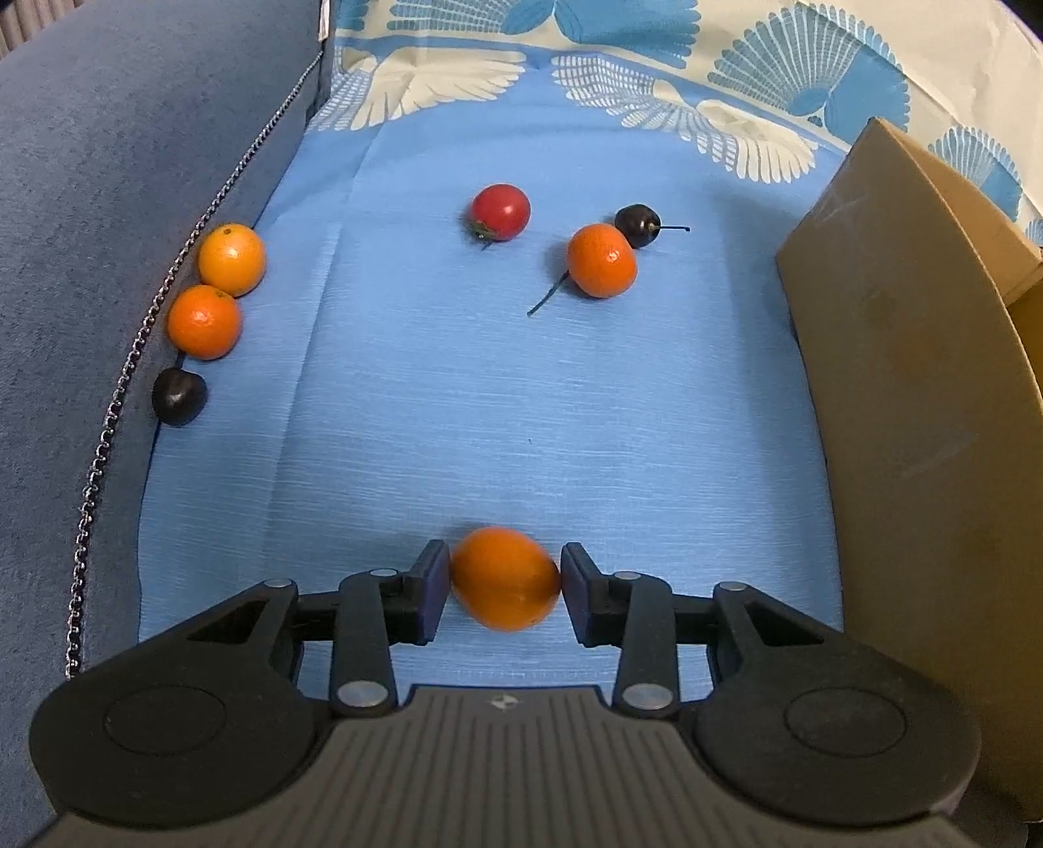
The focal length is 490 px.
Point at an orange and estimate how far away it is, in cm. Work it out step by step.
Position in the image: (505, 580)
Endpoints: (470, 533), (538, 624)
Apparent size = √((538 − 470)² + (624 − 533)²) = 114 px
Real size ≈ 3.5 cm
Depth = focal length × real size / apparent size = 490 × 3.5 / 114 = 15.0 cm
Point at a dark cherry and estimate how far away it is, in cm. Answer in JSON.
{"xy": [178, 396], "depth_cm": 19.0}
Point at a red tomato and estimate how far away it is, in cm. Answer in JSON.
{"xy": [499, 211], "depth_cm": 24.0}
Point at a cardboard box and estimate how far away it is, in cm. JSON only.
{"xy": [912, 404], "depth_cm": 16.8}
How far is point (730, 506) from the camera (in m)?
0.213
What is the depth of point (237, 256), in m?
0.214
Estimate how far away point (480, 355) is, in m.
0.228
